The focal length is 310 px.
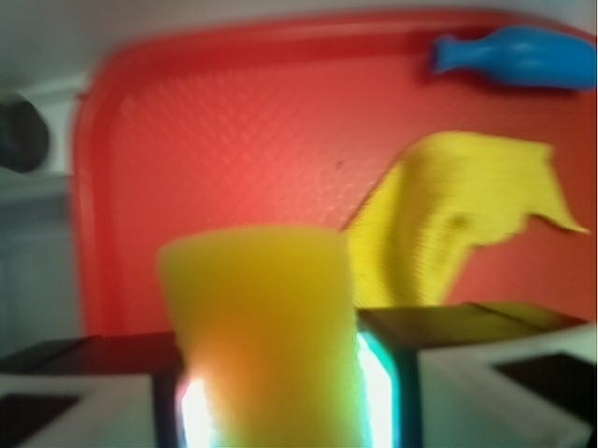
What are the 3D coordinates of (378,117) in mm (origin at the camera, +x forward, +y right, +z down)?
(198, 62, -72)

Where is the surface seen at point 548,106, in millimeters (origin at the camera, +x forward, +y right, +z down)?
(194, 182, -84)

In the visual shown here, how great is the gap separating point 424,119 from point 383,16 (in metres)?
0.070

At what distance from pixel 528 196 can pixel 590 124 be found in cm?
7.8

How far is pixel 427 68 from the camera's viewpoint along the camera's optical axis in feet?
0.646

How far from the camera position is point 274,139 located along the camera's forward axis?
20.0 cm

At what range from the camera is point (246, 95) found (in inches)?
7.94

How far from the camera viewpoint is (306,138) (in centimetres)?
19.9

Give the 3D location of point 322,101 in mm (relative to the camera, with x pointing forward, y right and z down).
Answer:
(199, 25, -83)

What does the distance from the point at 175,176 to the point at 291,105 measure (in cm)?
8.9

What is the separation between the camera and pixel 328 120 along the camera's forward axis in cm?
19.9

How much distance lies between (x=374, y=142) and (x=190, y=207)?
0.416 ft

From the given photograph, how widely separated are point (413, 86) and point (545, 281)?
0.519 ft

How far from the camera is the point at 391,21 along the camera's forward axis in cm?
18.3

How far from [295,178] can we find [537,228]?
0.544 ft

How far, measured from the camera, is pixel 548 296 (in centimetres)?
19.4

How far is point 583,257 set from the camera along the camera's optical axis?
19.3cm

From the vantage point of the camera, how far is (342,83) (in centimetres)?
19.9
